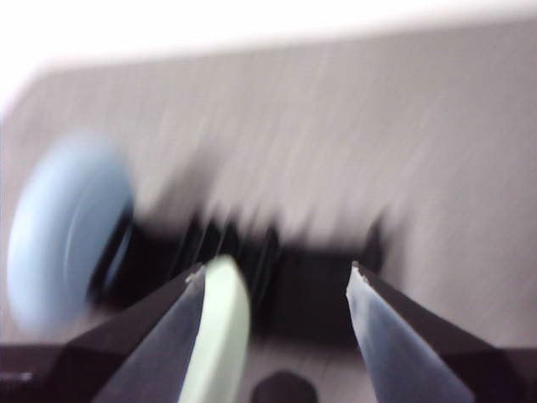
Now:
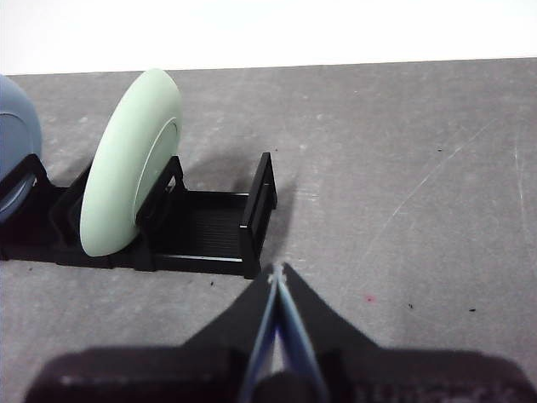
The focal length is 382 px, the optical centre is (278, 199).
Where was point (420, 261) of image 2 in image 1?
out of view
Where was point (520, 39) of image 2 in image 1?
out of view
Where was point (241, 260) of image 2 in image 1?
hidden
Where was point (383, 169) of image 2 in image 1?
[524, 202]
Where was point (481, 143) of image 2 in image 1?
out of view
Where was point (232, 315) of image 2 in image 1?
on the gripper
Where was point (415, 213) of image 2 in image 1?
out of view
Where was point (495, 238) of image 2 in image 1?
out of view
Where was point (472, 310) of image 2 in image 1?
out of view
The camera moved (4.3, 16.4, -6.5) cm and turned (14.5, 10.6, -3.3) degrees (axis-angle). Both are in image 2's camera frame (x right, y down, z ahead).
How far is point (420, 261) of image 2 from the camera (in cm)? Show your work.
Match in image 1: out of view, so can't triangulate
Estimated depth ≈ 39.1 cm
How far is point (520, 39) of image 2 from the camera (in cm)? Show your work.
Match in image 1: out of view, so can't triangulate
Estimated depth ≈ 68.0 cm
